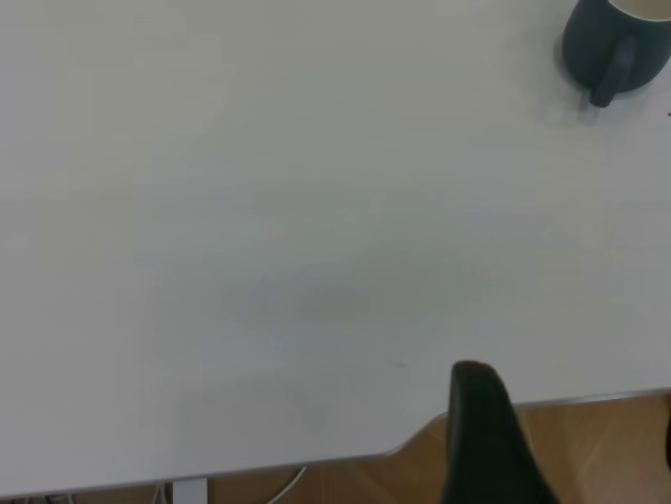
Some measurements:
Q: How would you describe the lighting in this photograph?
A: The lighting is dim and soft, with no harsh shadows.
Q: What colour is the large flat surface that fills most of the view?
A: The large flat surface is white or pale grey.
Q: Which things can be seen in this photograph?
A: A dark mug, a pale tabletop, a brown floor, a pale cable and a dark gripper finger are among the things in view.
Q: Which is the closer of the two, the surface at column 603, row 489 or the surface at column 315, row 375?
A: surface at column 315, row 375
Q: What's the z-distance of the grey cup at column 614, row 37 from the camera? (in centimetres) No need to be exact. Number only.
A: 46
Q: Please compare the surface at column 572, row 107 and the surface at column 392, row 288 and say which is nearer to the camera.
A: surface at column 392, row 288
